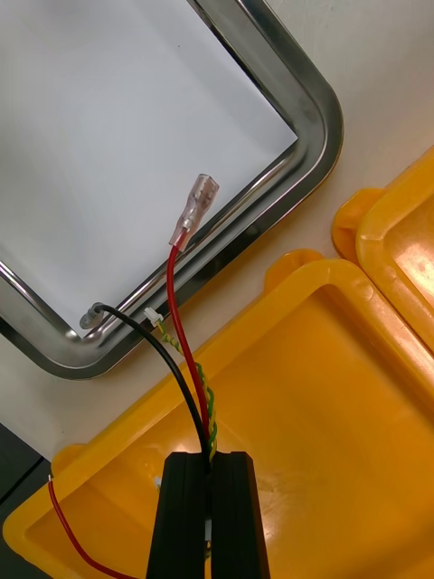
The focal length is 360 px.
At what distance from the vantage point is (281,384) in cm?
28.4

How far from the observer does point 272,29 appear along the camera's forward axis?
18.9 cm

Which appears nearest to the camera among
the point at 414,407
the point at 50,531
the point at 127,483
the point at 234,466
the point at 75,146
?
the point at 234,466

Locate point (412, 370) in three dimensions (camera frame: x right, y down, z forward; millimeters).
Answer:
(120, 48, 209)

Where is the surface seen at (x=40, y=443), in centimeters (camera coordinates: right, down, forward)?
(-14.9, 13.6, 31.1)

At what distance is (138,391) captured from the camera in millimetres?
293

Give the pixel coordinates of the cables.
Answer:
[184, 348]

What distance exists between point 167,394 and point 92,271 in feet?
0.351

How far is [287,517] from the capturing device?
32.3cm

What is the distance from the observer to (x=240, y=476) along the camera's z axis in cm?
9.4

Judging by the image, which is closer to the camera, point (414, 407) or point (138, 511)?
point (414, 407)

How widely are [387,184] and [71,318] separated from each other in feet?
0.812

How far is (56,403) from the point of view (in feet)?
0.981

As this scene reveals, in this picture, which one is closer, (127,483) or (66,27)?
(66,27)

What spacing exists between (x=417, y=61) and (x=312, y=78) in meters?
0.083

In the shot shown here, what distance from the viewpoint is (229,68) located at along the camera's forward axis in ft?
0.726

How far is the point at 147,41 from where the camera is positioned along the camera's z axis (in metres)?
0.218

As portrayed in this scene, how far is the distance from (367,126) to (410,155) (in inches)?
1.42
